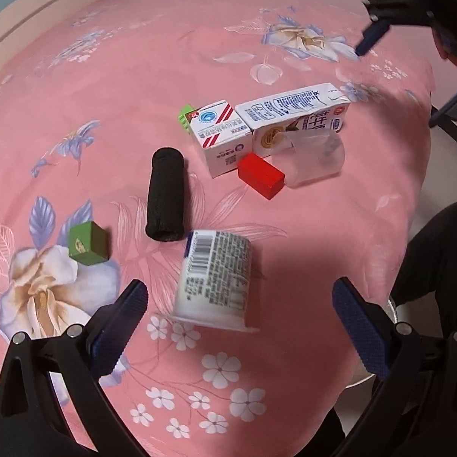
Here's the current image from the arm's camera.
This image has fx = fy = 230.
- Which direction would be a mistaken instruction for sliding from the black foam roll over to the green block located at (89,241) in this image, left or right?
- right
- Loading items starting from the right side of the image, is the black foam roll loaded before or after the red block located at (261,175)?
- after
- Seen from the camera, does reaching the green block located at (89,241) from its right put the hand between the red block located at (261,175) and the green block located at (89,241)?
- yes
